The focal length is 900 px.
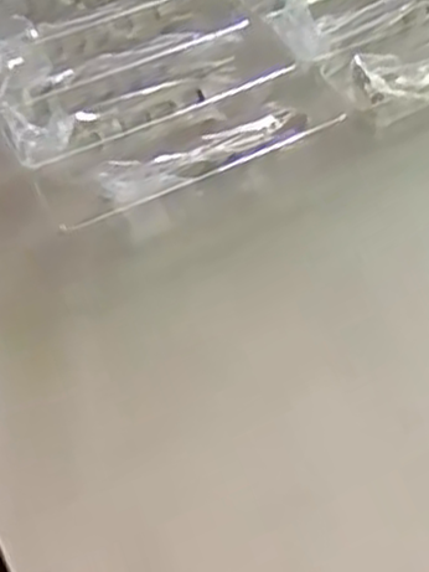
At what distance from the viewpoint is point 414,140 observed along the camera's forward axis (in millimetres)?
490

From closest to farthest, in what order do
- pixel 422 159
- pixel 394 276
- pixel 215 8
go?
pixel 394 276 < pixel 422 159 < pixel 215 8

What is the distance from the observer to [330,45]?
49.7 cm

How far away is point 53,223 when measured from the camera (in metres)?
0.463

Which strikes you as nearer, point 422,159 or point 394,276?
point 394,276

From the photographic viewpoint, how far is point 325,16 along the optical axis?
508mm

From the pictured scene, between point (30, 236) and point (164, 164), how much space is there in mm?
77

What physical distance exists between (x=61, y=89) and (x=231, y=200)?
0.115 metres

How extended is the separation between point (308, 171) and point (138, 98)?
0.332 feet

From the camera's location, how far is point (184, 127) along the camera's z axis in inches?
19.14

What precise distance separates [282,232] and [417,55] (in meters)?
0.139

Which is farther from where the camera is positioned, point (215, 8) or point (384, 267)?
point (215, 8)

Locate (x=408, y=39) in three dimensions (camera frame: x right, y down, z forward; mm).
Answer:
(114, -145, 521)

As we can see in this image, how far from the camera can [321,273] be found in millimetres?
440

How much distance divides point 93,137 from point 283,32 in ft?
0.397

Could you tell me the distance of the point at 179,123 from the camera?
0.487m

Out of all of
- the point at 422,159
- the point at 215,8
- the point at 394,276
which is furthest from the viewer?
the point at 215,8

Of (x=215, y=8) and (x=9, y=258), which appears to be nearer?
(x=9, y=258)

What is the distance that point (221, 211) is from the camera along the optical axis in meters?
0.469

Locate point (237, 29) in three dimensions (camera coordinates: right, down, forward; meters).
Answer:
(0.013, -0.148, 0.516)

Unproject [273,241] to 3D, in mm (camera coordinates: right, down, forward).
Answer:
(30, -23, 455)

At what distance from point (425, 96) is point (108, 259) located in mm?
198

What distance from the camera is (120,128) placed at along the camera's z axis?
0.482 meters
